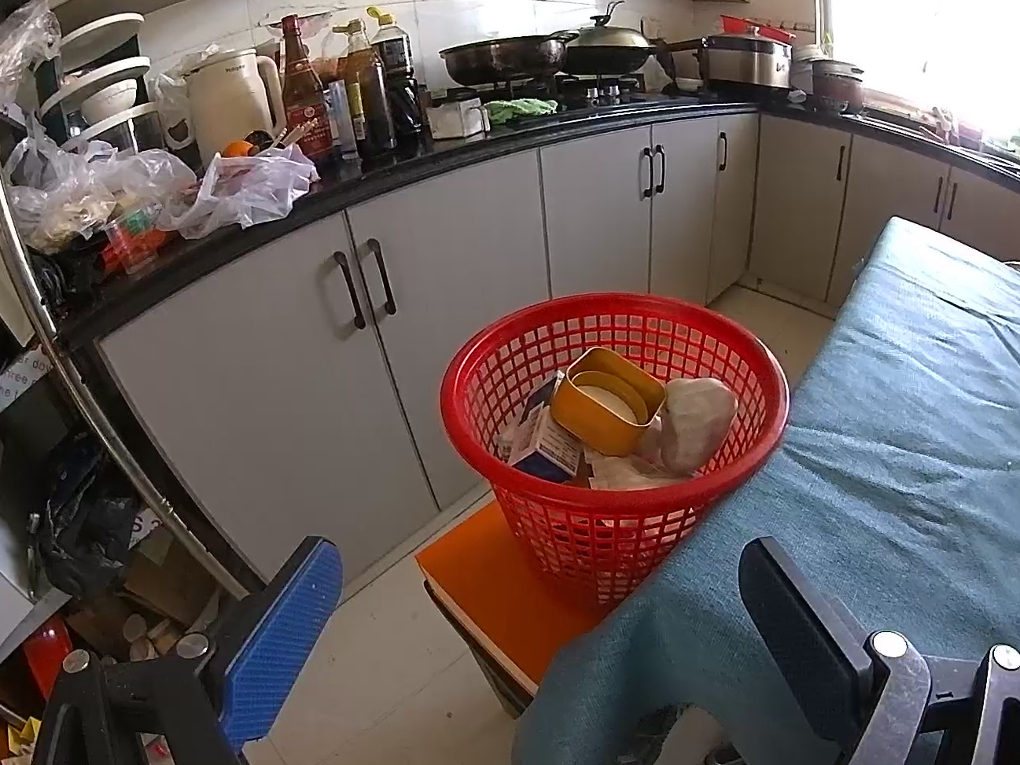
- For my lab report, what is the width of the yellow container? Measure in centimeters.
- 6.6 centimetres.
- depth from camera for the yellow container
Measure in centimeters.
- 33.8 centimetres.
